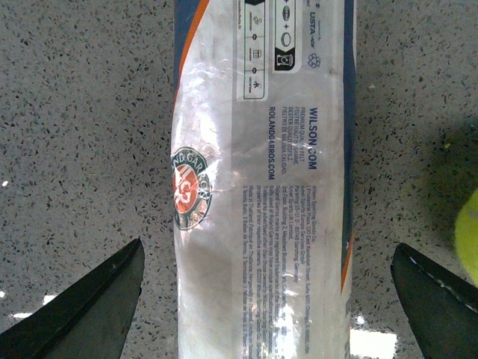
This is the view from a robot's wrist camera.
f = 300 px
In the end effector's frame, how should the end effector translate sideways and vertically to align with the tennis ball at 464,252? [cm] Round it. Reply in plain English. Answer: To center the tennis ball at 464,252 on the tool axis, the gripper moves 10 cm right and 3 cm down.
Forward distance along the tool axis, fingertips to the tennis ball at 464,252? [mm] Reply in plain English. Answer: Only counting the approach direction, the tennis ball at 464,252 is forward of the fingertip plane by 30 mm.
